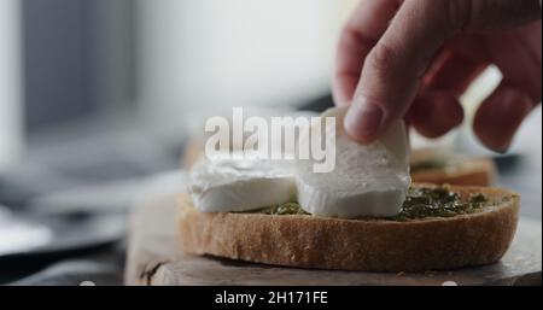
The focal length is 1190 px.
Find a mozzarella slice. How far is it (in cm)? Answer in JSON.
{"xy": [357, 175], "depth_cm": 46.9}
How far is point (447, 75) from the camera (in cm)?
61.3
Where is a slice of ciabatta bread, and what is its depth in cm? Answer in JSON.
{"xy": [356, 238], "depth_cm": 45.9}
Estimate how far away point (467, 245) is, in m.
0.463
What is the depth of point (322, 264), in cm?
46.4
